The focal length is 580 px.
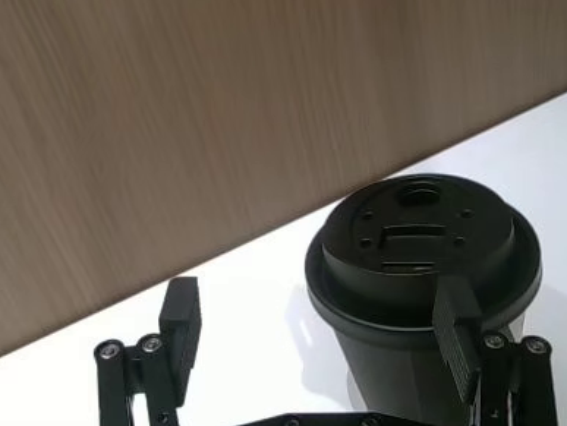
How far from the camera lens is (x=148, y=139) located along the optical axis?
0.358 m

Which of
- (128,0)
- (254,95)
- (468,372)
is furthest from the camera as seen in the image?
(254,95)

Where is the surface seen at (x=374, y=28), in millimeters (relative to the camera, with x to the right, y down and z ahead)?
(63, -128, 391)

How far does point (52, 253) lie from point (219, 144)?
125mm

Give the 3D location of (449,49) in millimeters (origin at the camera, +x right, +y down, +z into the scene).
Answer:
(125, -124, 426)

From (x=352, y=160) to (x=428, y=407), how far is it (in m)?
0.251

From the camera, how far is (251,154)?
15.52 inches

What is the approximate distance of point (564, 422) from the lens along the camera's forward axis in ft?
0.807

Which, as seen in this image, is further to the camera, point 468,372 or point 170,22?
point 170,22

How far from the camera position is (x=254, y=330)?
342 mm

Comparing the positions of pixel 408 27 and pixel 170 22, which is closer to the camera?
pixel 170 22

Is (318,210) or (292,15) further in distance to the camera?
(318,210)

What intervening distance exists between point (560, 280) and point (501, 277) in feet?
0.481

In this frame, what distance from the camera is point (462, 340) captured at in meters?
0.153

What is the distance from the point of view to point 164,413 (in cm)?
14.5

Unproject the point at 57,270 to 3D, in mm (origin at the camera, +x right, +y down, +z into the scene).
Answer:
(-143, 36, 371)

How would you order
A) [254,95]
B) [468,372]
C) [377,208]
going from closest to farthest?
[468,372] → [377,208] → [254,95]

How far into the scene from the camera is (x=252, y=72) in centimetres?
36.7

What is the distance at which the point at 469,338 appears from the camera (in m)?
0.153

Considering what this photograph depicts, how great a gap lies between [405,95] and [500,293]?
26.5 cm

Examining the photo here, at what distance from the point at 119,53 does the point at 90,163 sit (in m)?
0.069

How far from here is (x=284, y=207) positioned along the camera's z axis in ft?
1.398

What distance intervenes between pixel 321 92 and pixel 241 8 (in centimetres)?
8.4
